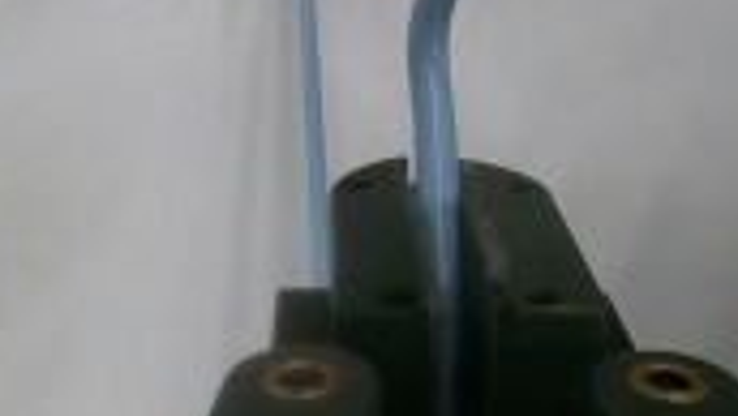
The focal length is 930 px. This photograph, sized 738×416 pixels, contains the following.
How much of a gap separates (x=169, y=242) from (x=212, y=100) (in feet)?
0.139

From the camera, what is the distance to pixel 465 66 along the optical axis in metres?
0.279

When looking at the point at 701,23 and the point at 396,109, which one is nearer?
the point at 396,109

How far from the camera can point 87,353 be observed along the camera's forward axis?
20.1 cm

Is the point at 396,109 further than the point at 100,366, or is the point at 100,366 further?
the point at 396,109

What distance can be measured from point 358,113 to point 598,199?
2.94 inches

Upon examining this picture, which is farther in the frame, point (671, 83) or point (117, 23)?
point (671, 83)

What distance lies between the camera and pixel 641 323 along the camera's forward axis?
257 mm

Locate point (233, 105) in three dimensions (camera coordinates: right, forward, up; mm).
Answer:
(-35, 245, 26)

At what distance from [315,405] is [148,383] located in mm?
136

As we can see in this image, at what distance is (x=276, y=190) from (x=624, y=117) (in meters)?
0.118

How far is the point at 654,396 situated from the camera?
7.6 cm

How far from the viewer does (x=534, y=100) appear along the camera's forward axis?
11.09 inches

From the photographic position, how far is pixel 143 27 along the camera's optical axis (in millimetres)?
247

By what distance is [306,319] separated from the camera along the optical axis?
96 mm

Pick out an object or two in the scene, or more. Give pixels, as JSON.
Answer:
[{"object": "thin blue wire", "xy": [444, 246]}]

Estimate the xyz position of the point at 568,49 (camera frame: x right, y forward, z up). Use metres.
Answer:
(0.062, 0.297, 0.048)

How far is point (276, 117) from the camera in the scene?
0.811 feet
